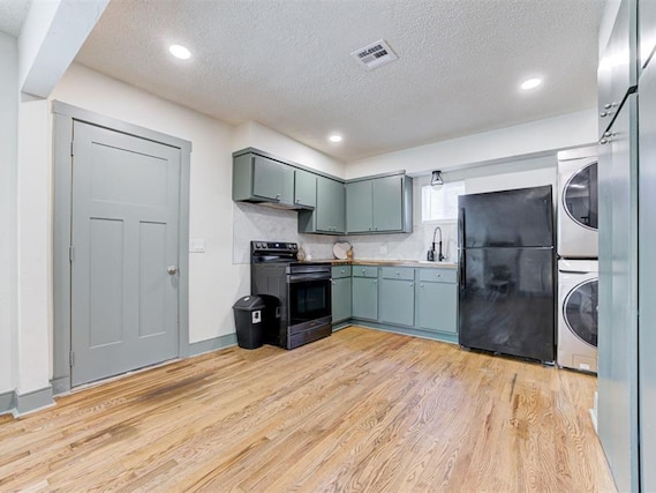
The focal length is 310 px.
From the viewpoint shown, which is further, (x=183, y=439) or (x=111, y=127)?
(x=111, y=127)

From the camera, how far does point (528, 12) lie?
73.4 inches

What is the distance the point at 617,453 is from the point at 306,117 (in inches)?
133

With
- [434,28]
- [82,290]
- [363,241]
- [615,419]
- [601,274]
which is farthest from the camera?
[363,241]

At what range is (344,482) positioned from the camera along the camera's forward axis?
4.69ft

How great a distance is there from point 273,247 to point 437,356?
2251 millimetres

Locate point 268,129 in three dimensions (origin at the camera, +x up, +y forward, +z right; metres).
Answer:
(1.37, 3.59, -0.71)

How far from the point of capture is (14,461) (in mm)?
1532

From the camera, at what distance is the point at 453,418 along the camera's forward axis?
2.00 meters

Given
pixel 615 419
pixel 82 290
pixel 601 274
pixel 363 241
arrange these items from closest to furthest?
pixel 615 419 < pixel 601 274 < pixel 82 290 < pixel 363 241

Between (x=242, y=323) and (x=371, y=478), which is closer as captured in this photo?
(x=371, y=478)

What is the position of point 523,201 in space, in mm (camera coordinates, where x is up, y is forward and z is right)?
(449, 3105, 1957)

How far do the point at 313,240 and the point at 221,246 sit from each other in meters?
1.59

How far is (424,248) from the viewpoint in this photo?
14.4 feet

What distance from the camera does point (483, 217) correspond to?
3.30 meters

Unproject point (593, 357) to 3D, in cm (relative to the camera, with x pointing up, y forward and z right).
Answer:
(-97, 272, 231)

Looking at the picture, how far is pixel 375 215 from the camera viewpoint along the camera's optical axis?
14.7ft

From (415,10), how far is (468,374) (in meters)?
2.77

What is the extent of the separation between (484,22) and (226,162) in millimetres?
2641

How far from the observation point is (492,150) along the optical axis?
3616mm

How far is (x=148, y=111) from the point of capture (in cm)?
277

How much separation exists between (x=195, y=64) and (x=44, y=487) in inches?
106

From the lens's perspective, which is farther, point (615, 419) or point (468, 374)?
point (468, 374)
